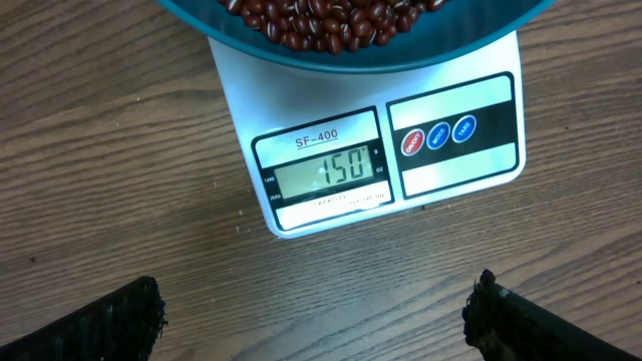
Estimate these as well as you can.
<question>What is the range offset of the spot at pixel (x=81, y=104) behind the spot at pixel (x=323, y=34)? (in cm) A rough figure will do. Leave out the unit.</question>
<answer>5</answer>
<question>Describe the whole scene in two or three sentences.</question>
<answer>A white electronic scale rests on a brown wood-grain surface, with a teal bowl holding dark reddish-brown beans at the top of the view. The scale has a small screen, one red button and two blue buttons. Two black gripper tips reach in from the lower left and lower right corners.</answer>
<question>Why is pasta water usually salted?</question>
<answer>to season the pasta</answer>
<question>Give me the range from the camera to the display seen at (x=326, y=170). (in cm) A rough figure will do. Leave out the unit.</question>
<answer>18</answer>
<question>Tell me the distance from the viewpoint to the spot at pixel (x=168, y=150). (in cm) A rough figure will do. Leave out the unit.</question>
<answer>19</answer>
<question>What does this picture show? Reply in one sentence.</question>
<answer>A white digital kitchen scale sits on a wooden surface with a dark teal bowl of reddish-brown beans on it, and two black gripper fingers are visible at the bottom corners.</answer>
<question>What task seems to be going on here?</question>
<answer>weighing beans</answer>
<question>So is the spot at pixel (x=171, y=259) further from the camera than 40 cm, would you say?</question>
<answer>No</answer>
